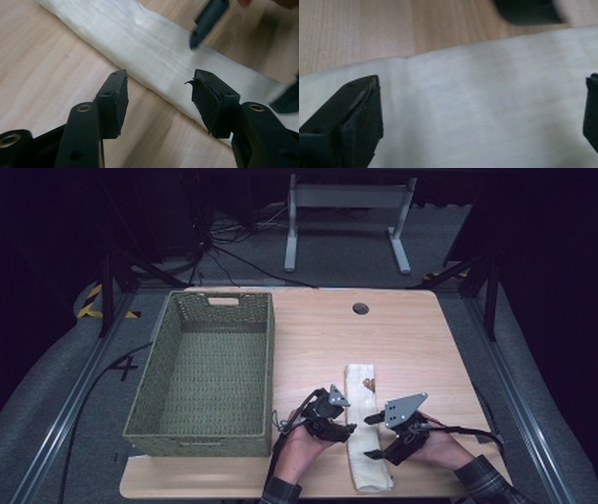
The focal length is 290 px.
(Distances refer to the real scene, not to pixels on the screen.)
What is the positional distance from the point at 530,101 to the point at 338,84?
8.7cm

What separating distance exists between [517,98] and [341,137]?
8.2 cm

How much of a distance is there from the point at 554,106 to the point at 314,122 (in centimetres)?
9.6

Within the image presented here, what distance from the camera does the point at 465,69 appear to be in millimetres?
135

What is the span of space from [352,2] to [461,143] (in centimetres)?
9.5

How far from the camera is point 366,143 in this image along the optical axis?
0.267 feet

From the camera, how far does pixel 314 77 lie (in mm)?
139

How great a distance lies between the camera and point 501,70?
0.439 feet

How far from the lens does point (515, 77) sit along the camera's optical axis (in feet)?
0.433

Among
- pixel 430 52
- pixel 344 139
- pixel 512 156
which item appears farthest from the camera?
pixel 430 52

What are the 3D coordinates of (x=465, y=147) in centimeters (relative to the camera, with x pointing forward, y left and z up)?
(12.2, -0.7, -2.6)

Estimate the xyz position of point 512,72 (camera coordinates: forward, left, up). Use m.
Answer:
(0.133, -0.029, 0.006)

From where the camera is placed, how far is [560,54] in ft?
0.443

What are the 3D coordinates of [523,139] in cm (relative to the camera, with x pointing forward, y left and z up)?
(12.1, -3.1, -2.3)

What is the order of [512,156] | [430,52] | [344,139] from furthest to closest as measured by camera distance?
[430,52]
[512,156]
[344,139]

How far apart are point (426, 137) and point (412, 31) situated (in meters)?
0.054

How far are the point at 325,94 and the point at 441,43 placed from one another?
0.058 meters

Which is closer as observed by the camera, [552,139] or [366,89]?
[366,89]

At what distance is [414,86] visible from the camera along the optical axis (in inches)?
5.27

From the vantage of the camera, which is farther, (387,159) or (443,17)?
(443,17)

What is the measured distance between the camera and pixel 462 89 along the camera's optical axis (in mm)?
132

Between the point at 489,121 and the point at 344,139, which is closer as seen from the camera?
the point at 344,139

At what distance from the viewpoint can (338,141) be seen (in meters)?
0.066
